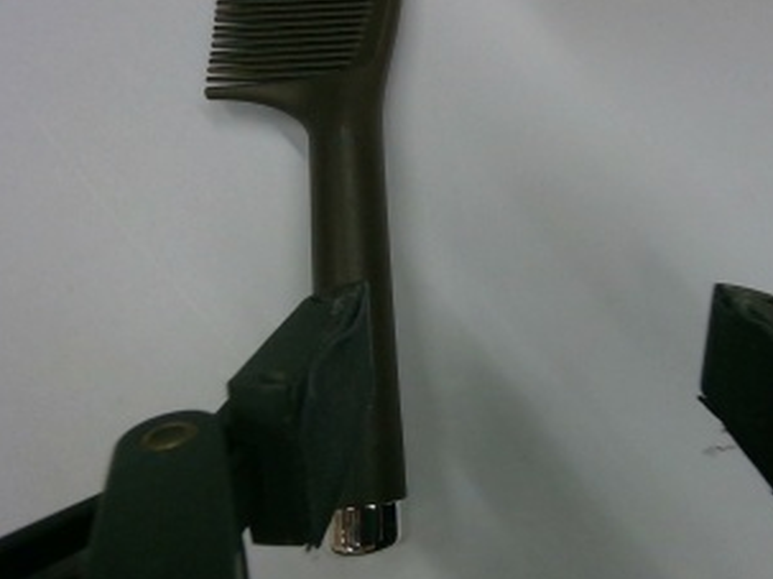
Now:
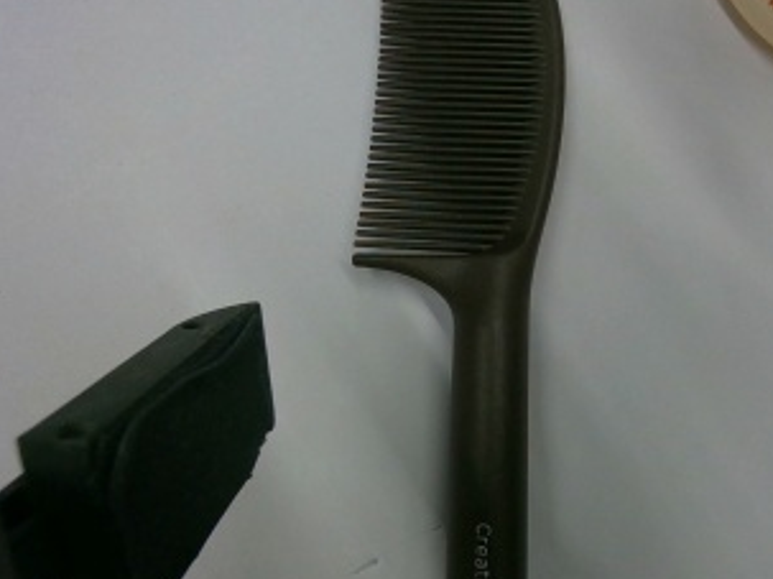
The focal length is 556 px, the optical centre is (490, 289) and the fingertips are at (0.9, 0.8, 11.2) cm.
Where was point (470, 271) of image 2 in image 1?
[320, 86]
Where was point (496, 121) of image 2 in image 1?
out of view
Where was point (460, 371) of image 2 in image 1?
[315, 177]
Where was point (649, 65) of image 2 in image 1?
out of view
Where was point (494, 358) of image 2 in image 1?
[344, 154]
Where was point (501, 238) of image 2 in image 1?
[350, 55]
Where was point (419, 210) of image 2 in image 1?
[267, 39]
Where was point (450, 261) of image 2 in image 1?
[299, 81]
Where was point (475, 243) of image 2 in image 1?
[325, 61]
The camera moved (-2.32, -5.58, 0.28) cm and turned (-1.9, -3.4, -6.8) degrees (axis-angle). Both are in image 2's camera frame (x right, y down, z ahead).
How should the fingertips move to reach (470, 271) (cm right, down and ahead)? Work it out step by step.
Match in image 1: (320, 86)
Lens distortion: small
With the camera's turn undone = (320, 86) rotated by (1.9, 3.4, 6.8) degrees = (379, 51)
Shift in y = 51 - 271 = -220 px
Pixels from centre = 51 - 289 = -238 px
Depth = (focal length * move down - pixels from centre * move ahead) / shift = (556 * (-5.58) - (-238) * 0.28) / (-220) = (-3102.48 - (-66.64)) / (-220) = -3035.84 / (-220) = 13.8 cm
Right of the camera = (x - centre x) * depth / focal length = (470 - 490) * 13.8 / 556 = -0.5 cm
Down from the camera = (y - centre y) * depth / focal length = (271 - 289) * 13.8 / 556 = -0.4 cm
From the fingertips = (right, down, depth) - fingertips = (-0.5, -0.4, 13.8) - (0.9, 0.8, 11.2) = (-1.4, -1.2, 2.6) cm
Between the fingers? no
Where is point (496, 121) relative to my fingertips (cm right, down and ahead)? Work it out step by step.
Match in image 1: out of view, so can't triangulate
Depth by eye ≈ 14.9 cm
Right of the camera = (x - centre x) * depth / focal length = (496 - 490) * 14.9 / 556 = 0.2 cm
Down from the camera = (y - centre y) * depth / focal length = (121 - 289) * 14.9 / 556 = -4.5 cm
From the fingertips = (right, down, depth) - fingertips = (0.2, -4.5, 14.9) - (0.9, 0.8, 11.2) = (-0.7, -5.3, 3.7) cm
Between the fingers? no
